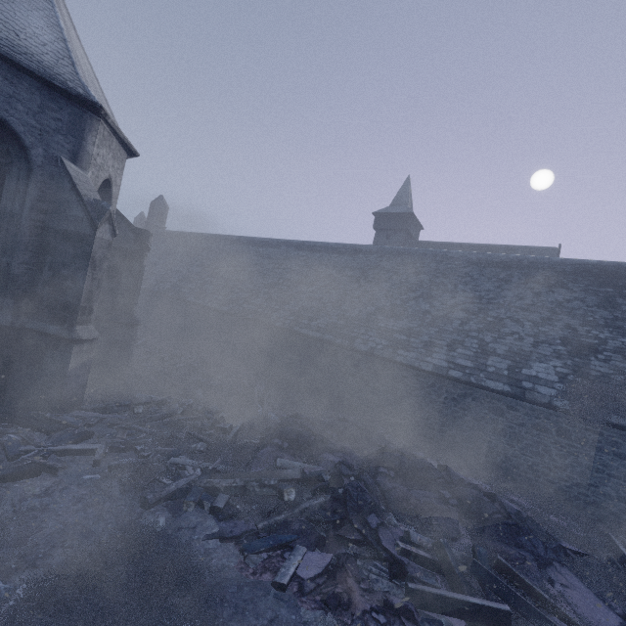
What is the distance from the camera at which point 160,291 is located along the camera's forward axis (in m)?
22.2

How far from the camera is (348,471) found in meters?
6.98

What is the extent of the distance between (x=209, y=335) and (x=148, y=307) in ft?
24.7

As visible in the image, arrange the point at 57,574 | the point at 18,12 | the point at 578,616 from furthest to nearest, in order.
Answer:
the point at 18,12 → the point at 578,616 → the point at 57,574

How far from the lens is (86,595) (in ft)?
12.0

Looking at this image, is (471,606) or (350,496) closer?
(471,606)

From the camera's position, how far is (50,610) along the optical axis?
348 cm

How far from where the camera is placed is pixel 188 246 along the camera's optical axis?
1141 inches

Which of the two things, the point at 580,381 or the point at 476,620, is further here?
the point at 580,381

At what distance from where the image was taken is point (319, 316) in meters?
15.7

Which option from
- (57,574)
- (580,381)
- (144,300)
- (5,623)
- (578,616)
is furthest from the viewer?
(144,300)

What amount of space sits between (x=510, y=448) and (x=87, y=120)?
48.8 feet

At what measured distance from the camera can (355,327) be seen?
14414mm

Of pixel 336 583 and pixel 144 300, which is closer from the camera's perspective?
pixel 336 583

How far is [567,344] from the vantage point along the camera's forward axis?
11.1 m

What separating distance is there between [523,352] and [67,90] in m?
15.0

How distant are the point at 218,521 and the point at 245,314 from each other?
12544 mm

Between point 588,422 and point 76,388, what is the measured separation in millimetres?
13361

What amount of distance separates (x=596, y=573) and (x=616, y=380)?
582cm

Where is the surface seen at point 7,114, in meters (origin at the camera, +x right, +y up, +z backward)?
(-6.09, 3.95, -6.24)

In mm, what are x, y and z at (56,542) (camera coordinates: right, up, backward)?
(-3647, -3258, -4445)

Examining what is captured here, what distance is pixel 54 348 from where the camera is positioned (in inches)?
274

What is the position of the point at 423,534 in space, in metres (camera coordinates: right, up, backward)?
(2.14, -4.30, -6.07)
